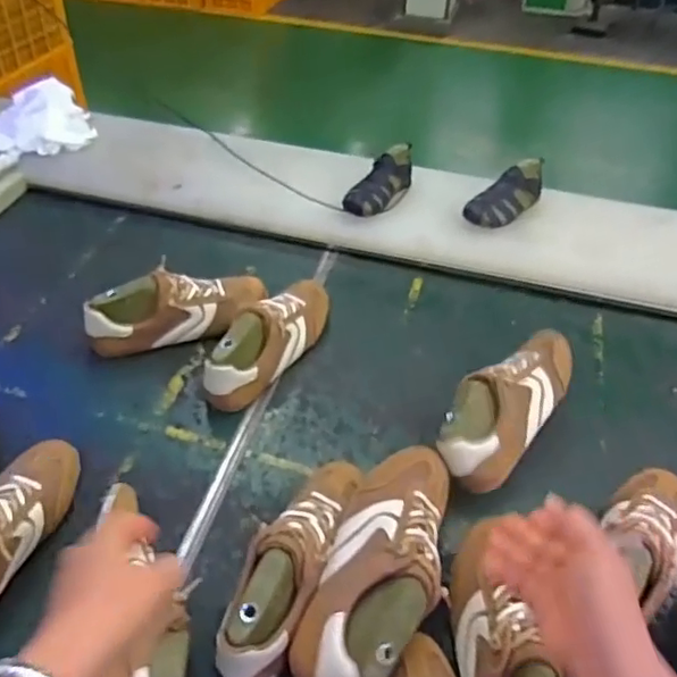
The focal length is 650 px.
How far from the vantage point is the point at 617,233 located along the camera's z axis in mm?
1029

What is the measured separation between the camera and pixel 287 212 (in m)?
1.045

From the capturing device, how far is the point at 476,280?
41.13 inches

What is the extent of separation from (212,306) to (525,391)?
0.430 m

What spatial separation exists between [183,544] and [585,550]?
0.419 meters

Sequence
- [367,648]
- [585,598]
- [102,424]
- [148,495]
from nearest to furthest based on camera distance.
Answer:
[585,598]
[367,648]
[148,495]
[102,424]

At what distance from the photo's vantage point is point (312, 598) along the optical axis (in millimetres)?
598

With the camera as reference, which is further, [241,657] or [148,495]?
[148,495]

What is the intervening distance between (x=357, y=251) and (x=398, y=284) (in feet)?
0.328

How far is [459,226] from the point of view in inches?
42.20

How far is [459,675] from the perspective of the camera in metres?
0.600

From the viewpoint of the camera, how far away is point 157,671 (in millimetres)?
553

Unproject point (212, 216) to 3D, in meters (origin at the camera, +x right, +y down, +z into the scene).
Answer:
(-0.213, -0.208, 1.089)

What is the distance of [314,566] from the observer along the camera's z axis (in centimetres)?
60.5

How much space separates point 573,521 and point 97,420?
581mm

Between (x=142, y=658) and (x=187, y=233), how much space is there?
2.366ft

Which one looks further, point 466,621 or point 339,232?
point 339,232

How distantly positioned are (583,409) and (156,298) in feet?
1.890

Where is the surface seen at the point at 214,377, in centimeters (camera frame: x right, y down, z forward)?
(-15.0, 4.7, 78.1)

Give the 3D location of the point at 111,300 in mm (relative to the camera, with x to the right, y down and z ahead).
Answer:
(-293, -50, 831)

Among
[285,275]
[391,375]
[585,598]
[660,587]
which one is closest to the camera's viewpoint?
[585,598]

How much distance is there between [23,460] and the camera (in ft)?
2.263

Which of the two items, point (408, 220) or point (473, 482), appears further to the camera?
point (408, 220)
